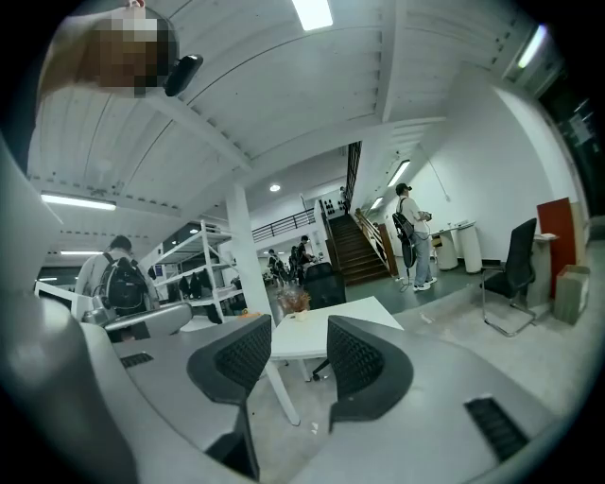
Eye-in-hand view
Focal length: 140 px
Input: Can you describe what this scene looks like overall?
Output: This is a wide fisheye view of an indoor workspace with white walls and a white ceiling lit by bright lights. Several people wearing backpacks are standing around, and there are desks, chairs, shelves and a staircase in the background. Two dark gripper jaws point into the view from the bottom.
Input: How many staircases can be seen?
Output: There is one staircase in view.
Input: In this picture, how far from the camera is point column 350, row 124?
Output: 153 centimeters
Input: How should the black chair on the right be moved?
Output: Hold its frame and lift it.
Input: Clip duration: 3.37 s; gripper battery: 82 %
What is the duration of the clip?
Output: The clip lasts 3.37 s.
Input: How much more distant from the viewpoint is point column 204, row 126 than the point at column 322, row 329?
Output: 21 centimeters
